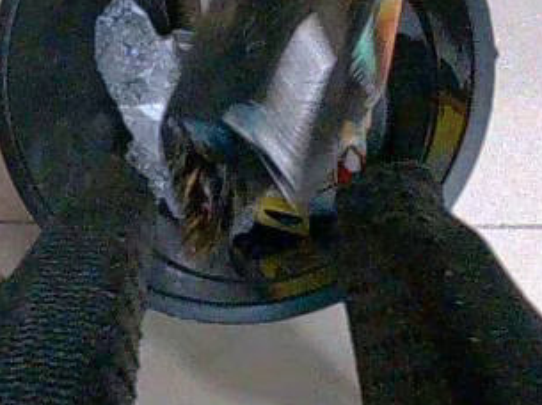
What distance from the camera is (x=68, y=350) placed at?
0.212ft

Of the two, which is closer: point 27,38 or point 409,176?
point 409,176

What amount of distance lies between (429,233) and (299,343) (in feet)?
1.77

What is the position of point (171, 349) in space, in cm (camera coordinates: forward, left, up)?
(62.1, 8.6, -12.4)

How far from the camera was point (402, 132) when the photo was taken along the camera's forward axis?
472mm

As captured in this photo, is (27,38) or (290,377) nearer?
(27,38)

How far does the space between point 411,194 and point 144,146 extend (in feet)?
1.39

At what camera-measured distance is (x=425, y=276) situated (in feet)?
0.25

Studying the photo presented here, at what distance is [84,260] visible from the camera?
0.07 m

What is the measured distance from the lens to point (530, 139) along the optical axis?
59.8cm

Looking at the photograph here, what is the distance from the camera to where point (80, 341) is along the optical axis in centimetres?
6.6

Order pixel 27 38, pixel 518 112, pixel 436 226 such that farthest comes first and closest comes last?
pixel 518 112, pixel 27 38, pixel 436 226

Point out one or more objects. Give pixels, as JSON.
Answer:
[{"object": "shiny crumpled wrapper", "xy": [295, 71]}]

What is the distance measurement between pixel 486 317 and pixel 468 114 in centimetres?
31.6

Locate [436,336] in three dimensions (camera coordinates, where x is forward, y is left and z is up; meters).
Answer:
(0.071, -0.015, -0.012)

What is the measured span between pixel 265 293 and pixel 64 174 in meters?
0.14

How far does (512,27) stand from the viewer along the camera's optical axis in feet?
1.94

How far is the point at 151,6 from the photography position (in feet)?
1.51
